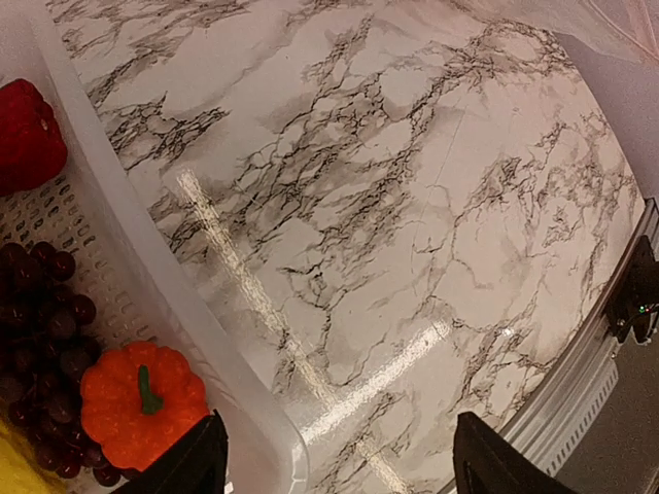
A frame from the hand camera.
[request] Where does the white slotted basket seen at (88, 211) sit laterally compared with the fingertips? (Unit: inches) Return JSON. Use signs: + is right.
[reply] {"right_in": -7}
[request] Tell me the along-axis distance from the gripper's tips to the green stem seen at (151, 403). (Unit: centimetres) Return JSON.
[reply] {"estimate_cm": 4}
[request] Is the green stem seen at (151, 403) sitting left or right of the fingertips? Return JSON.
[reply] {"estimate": "left"}
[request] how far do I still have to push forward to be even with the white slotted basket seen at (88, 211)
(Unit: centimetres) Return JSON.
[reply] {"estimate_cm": 14}
